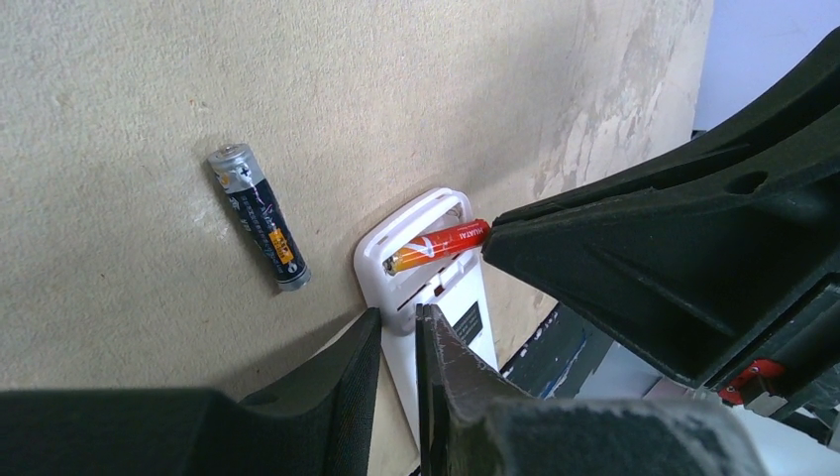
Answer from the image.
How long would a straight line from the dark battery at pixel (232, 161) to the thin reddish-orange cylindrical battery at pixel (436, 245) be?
8 cm.

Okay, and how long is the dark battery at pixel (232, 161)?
4 cm.

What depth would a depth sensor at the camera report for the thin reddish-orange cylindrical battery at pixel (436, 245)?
15 cm.

